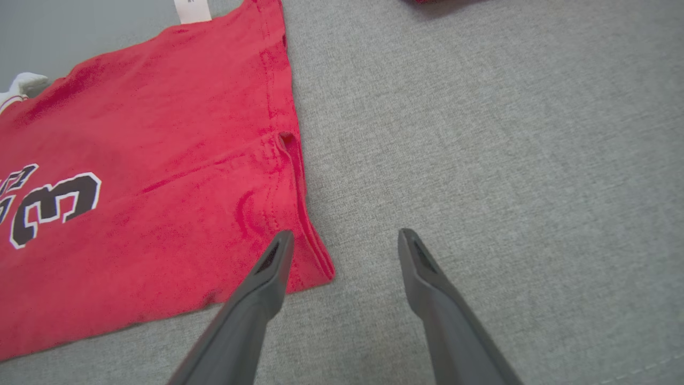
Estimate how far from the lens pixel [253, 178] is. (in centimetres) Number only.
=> 13.3
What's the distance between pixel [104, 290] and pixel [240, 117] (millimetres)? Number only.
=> 115
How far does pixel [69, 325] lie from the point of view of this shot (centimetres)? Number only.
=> 12.8
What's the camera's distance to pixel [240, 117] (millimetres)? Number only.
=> 159
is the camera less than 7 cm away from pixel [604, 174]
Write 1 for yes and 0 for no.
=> 0
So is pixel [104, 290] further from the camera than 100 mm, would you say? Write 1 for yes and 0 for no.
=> 1
